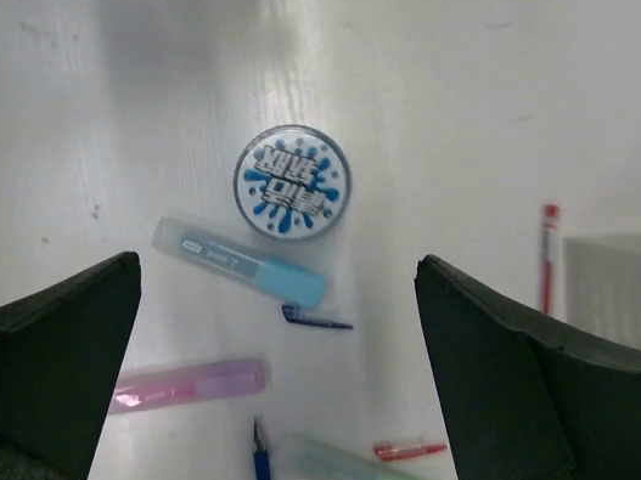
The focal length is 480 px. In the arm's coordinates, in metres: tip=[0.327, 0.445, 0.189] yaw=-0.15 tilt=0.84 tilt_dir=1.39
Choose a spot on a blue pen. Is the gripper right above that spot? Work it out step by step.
Blue pen: at (293, 284)
Spot straight below the gripper: (279, 232)
Gap right in the picture ≈ 0.009 m
Gap up in the picture ≈ -0.039 m
Picture right, in the arm's axes = (cos(yaw), sin(yaw)) = (cos(-0.15), sin(-0.15)) = (0.989, -0.149)
Picture up, in the arm's axes = (-sin(yaw), cos(yaw)) = (0.149, 0.989)
Move = gap right · picture right + gap up · picture up = 0.009 · (0.989, -0.149) + (-0.039) · (0.149, 0.989) = (0.003, -0.040) m
Goal = tip + move = (0.327, 0.445) + (0.003, -0.040) = (0.330, 0.405) m
Distance to move = √(0.003² + (-0.040)²) = 0.040 m
Lined up (within 0.02 m)? 0.040 ≥ 0.02, so no
